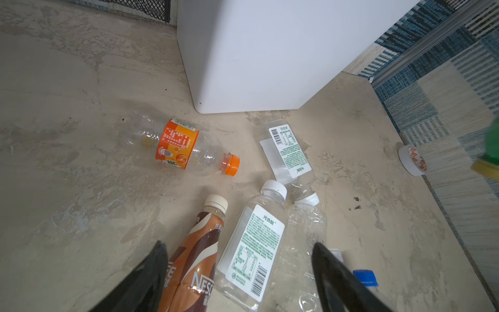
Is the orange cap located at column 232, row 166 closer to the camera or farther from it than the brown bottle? Farther
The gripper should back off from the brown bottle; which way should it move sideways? Right
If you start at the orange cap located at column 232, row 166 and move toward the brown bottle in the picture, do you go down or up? Down
